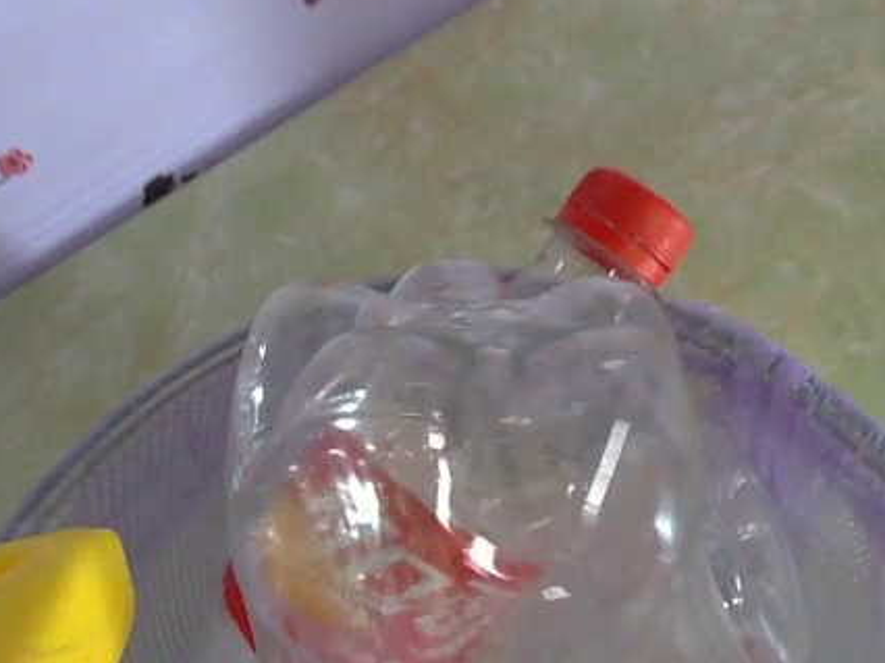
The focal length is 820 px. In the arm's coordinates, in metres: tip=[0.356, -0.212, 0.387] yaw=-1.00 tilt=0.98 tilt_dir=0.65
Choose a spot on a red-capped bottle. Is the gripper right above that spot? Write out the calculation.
Red-capped bottle: at (624, 227)
Spot straight below the gripper: (618, 639)
Gap right in the picture ≈ 0.012 m
Gap up in the picture ≈ 0.073 m
Picture right, in the arm's axes = (cos(yaw), sin(yaw)) = (cos(-1.00), sin(-1.00)) = (0.540, -0.841)
Picture up, in the arm's axes = (-sin(yaw), cos(yaw)) = (0.841, 0.540)
Move = gap right × picture right + gap up × picture up = 0.012 × (0.540, -0.841) + 0.073 × (0.841, 0.540) = (0.068, 0.029) m
Goal = tip + move = (0.356, -0.212) + (0.068, 0.029) = (0.424, -0.183) m
Distance to move = √(0.068² + 0.029²) = 0.074 m
Lined up (within 0.02 m)? 0.074 ≥ 0.02, so no
